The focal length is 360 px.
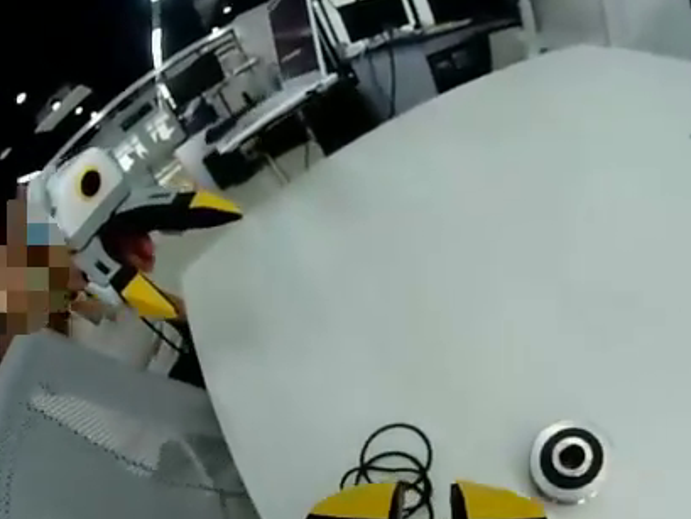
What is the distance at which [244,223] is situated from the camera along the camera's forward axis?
0.553m

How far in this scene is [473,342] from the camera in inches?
8.41

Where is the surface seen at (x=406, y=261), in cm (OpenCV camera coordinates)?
(5.2, 0.1, 30.4)

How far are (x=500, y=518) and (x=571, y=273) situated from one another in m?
0.201

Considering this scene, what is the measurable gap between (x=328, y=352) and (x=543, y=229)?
20.0cm

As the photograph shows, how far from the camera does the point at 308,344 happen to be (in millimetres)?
283

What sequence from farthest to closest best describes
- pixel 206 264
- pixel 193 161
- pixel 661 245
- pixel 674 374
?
pixel 193 161
pixel 206 264
pixel 661 245
pixel 674 374

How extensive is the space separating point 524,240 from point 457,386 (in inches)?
5.37

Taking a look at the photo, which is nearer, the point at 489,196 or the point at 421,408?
the point at 421,408

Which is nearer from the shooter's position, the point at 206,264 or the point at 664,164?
the point at 664,164

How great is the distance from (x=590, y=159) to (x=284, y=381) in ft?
1.220

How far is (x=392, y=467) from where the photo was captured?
17.5cm

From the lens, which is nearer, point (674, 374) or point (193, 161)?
point (674, 374)

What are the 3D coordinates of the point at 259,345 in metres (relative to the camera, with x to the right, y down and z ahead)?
(-0.080, 0.075, 0.311)

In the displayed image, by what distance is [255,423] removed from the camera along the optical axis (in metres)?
0.245

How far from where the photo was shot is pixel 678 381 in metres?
0.124

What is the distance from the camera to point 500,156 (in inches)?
14.87

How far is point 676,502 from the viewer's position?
82mm

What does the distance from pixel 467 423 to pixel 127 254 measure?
1.060ft

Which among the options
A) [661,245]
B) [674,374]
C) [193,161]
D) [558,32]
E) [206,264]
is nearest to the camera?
[674,374]

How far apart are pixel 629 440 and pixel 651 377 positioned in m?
0.042

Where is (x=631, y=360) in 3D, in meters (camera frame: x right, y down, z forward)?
(0.161, 0.055, 0.150)

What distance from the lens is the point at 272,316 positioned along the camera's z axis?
33.2cm
